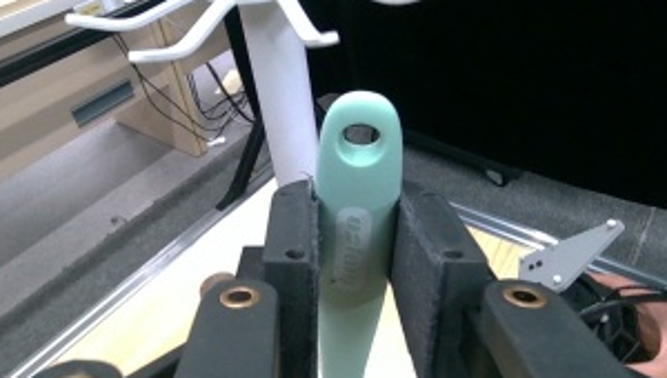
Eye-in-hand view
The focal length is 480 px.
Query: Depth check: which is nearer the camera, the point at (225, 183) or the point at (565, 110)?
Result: the point at (565, 110)
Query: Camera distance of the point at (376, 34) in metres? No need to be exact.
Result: about 1.4 meters
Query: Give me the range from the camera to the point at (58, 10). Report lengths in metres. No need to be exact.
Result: about 1.2 meters
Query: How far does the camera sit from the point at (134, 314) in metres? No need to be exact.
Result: about 0.6 meters
